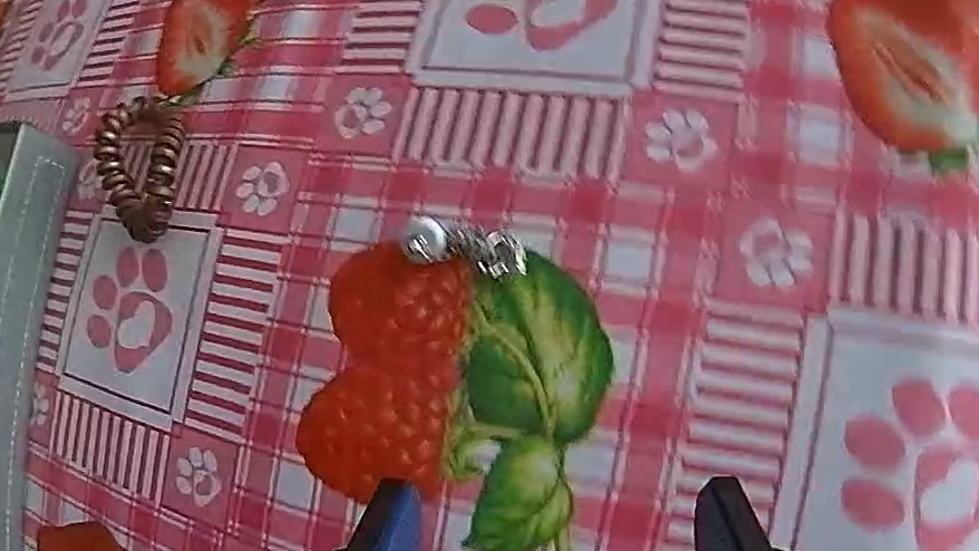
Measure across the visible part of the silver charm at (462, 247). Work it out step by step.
Physical span ≈ 3.5 cm
Edges: (402, 234), (526, 261)
Span in the image = √((526 − 402)² + (261 − 234)²) = 127 px
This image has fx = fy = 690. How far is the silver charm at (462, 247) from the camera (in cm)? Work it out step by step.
Distance = focal length × physical span ÷ span in the image = 690 × 3.5 ÷ 127 = 19.0 cm
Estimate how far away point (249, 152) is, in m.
0.21
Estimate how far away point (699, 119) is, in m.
0.18
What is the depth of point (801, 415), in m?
0.16
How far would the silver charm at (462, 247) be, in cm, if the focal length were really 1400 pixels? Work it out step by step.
Distance = focal length × physical span ÷ span in the image = 1400 × 3.5 ÷ 127 = 38.6 cm
